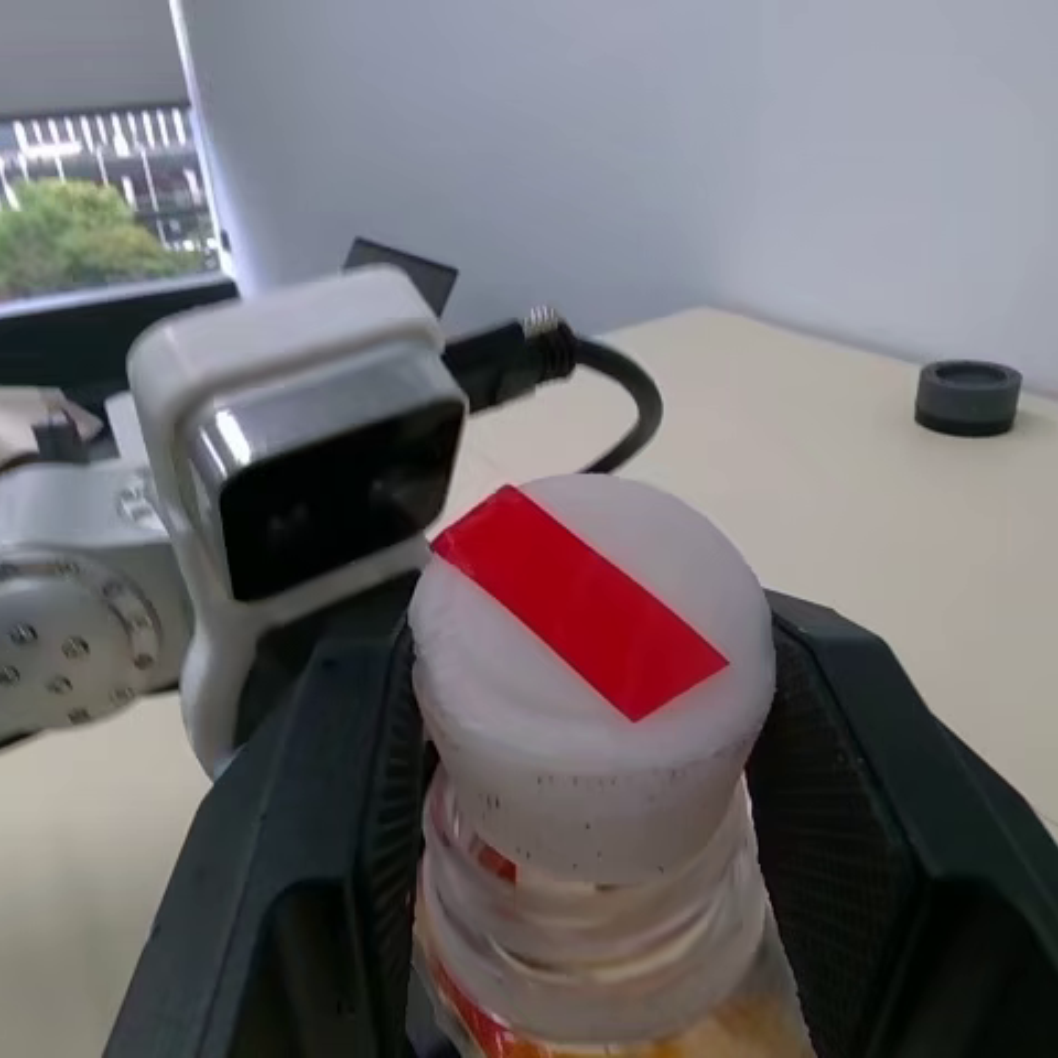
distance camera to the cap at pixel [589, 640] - 77 millimeters
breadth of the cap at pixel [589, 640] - 32 millimeters
